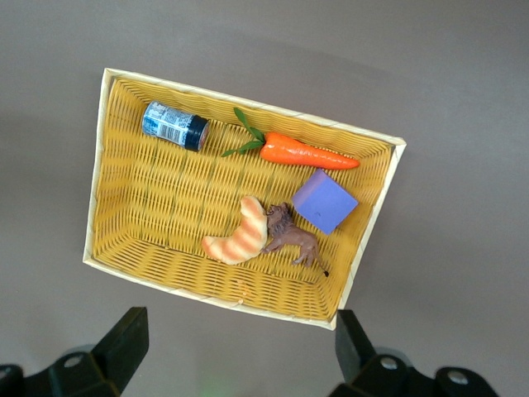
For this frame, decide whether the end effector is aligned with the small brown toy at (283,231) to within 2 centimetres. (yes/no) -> No.
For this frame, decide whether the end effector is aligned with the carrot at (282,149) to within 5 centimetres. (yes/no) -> No.
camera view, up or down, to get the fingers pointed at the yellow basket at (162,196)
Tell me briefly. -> In the picture, up.
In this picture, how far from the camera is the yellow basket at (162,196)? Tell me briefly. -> 49.5 centimetres or so.
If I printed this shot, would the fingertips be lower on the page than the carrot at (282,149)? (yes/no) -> Yes.
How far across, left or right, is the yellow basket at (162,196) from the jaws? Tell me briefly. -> Looks like 14.7 centimetres to the left.
